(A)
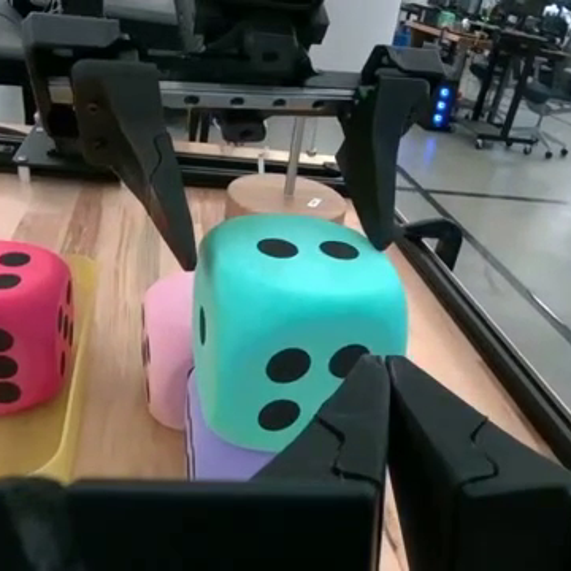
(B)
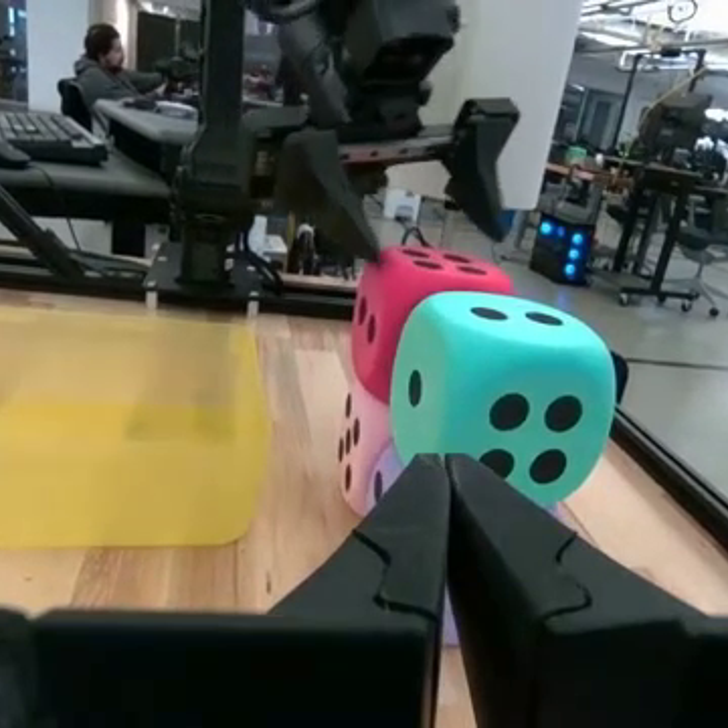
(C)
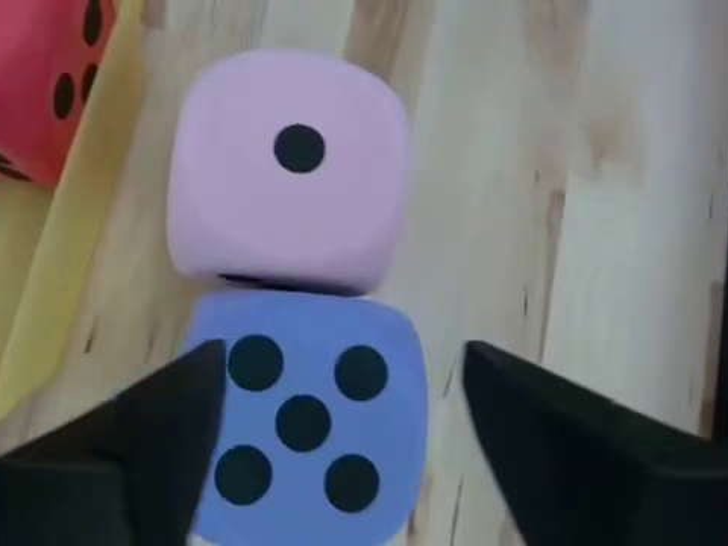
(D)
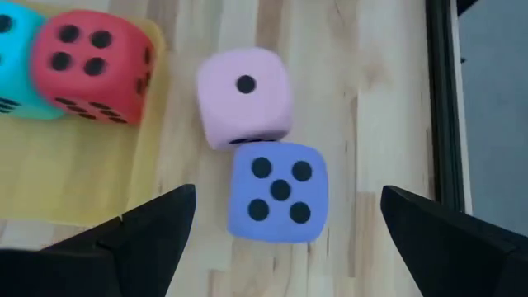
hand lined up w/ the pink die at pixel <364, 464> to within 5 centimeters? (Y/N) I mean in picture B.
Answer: N
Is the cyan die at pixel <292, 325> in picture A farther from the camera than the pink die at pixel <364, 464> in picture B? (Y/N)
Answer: N
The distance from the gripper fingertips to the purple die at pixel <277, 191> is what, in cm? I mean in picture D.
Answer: 10.5
